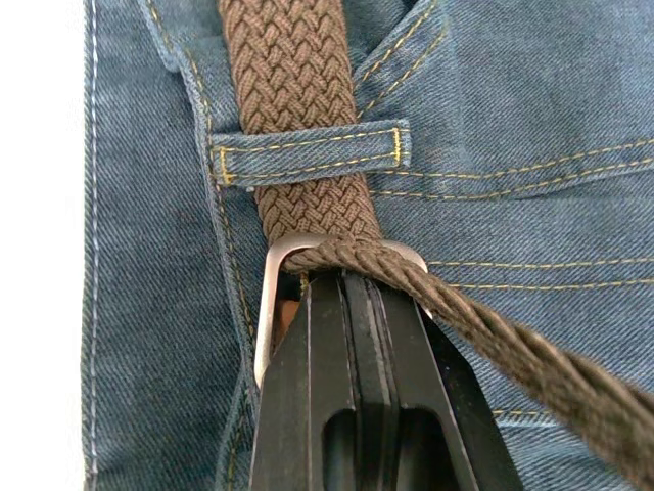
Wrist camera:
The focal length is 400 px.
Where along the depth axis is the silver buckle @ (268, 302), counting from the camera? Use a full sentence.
The distance between the camera and the silver buckle @ (268, 302) comes out to 8.5 centimetres.
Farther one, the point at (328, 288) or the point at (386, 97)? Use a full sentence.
Of the point at (328, 288) and the point at (386, 97), the more distant from the viewpoint is the point at (386, 97).
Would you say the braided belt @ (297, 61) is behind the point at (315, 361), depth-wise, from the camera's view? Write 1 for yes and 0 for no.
1
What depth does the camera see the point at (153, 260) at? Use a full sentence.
The distance between the lens and the point at (153, 260) is 10.1 centimetres.
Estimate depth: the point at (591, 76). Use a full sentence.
Seen from the camera, the point at (591, 76) lies at a depth of 12.4 centimetres.
